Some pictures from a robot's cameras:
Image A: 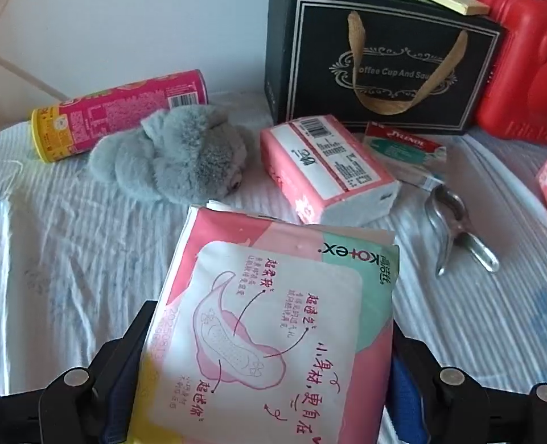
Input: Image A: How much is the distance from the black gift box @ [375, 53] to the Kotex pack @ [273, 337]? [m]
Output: 0.348m
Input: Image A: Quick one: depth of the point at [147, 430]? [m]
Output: 0.074m
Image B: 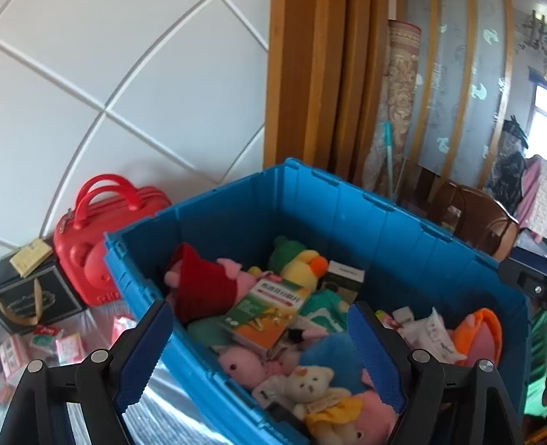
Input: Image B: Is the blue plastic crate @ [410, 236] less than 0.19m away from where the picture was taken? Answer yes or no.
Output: no
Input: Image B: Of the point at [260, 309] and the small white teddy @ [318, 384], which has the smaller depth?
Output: the small white teddy @ [318, 384]
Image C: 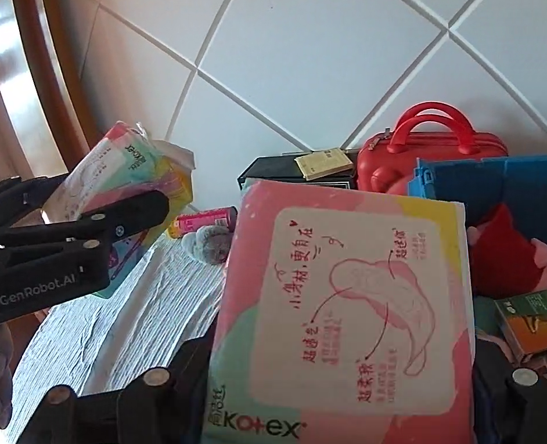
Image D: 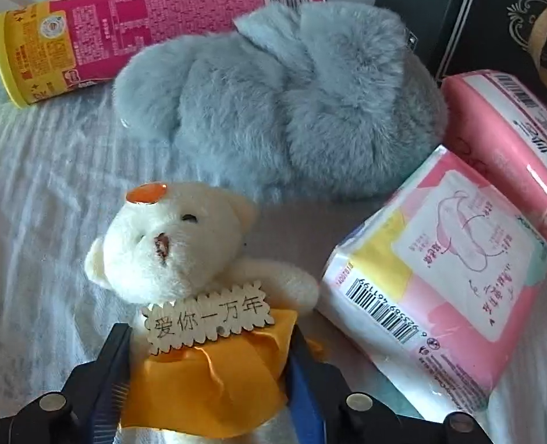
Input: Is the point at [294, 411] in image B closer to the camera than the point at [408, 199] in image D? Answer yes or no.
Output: no
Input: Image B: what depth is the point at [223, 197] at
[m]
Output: 0.444m
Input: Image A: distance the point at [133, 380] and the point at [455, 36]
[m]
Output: 0.427m
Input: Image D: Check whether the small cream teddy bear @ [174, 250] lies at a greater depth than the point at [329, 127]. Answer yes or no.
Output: no
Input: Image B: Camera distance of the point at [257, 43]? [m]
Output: 0.611m
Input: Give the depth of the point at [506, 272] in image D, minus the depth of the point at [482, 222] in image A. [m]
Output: -0.240m
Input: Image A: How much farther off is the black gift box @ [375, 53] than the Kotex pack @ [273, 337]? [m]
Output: 0.252m
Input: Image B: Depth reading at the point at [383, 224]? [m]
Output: 0.430m
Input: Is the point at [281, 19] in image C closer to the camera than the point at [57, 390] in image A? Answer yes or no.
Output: no
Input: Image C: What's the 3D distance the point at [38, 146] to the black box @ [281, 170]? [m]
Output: 0.929m
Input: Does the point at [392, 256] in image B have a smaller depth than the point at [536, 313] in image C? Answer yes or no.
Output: no
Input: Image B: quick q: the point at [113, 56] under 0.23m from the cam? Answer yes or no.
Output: no
